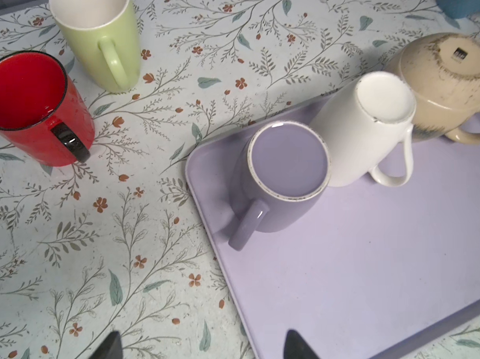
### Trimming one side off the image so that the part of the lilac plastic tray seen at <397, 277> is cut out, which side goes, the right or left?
right

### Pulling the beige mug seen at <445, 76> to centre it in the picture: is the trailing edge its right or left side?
right

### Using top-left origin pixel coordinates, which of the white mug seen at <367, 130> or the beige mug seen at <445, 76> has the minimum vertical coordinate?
the beige mug

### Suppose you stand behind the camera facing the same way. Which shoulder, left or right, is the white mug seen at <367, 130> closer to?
right

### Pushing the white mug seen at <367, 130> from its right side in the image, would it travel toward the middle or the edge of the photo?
the middle

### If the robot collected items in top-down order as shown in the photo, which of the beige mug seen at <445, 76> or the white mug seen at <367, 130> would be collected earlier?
the beige mug

